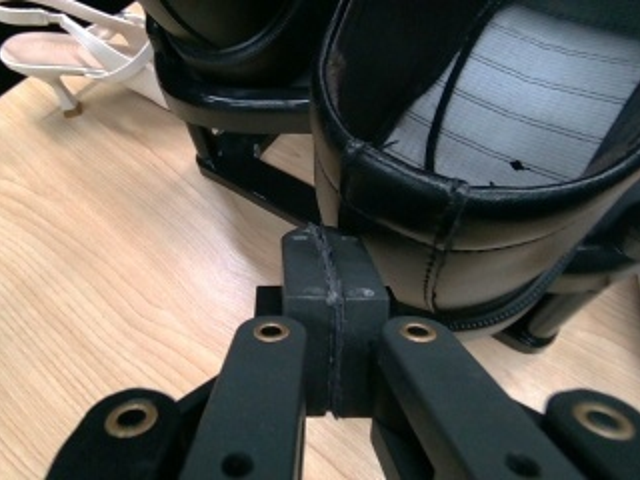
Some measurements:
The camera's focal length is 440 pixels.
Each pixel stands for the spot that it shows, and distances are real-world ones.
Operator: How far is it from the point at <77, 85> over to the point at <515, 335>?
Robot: Estimated: 434mm.
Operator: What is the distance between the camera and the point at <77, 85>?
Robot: I'd say 408mm.
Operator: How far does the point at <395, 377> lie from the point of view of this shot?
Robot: 68mm from the camera.
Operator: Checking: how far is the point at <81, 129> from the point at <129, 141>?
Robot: approx 54mm
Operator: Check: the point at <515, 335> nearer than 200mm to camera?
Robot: No
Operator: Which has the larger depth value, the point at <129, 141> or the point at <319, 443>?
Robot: The point at <129, 141> is the more distant one.
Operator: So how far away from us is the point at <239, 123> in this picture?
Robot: Close to 223mm.
